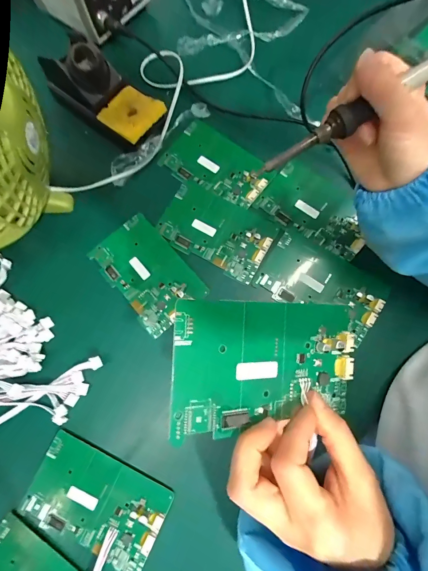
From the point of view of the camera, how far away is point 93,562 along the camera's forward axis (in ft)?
0.897

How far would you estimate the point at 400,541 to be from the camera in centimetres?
18.5

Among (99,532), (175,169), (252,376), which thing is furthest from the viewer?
(175,169)

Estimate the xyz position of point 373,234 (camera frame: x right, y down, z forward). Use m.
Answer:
(0.151, -0.048, 0.281)

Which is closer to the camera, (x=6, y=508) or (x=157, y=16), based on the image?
(x=6, y=508)

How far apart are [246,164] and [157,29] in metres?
0.275

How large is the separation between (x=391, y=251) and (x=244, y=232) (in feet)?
0.498

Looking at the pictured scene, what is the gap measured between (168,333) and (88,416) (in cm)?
11.7

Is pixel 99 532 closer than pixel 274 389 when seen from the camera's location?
No

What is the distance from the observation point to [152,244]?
353 mm

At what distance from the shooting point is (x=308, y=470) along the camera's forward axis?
0.534ft

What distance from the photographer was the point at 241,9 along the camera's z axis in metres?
0.435

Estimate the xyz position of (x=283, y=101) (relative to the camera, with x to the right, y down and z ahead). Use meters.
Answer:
(0.094, -0.247, 0.399)

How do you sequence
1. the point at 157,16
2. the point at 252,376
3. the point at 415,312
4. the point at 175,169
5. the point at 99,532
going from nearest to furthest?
the point at 252,376, the point at 99,532, the point at 415,312, the point at 175,169, the point at 157,16

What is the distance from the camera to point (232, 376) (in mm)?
180

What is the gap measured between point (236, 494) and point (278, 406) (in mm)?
55

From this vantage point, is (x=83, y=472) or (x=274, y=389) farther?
(x=83, y=472)

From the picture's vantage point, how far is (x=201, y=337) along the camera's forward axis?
17.2 centimetres

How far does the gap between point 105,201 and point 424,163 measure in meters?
0.328

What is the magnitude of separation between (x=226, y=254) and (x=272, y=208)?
0.269 feet

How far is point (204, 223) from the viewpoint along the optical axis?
0.355 m

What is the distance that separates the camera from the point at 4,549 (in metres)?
0.276

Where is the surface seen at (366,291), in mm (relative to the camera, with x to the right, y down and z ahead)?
(169, 7, 330)
